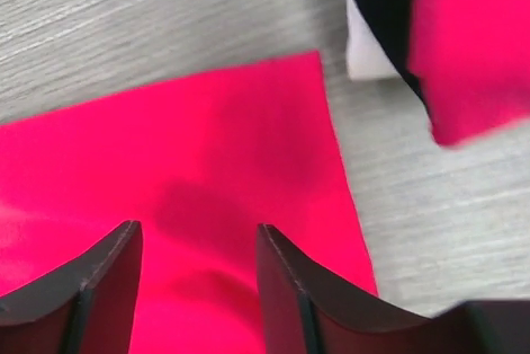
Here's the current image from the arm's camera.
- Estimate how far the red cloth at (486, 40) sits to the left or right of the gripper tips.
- 52 mm right
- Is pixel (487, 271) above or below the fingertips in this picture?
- below
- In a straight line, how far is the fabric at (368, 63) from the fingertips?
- 81 mm
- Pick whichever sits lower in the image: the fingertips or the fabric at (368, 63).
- the fingertips
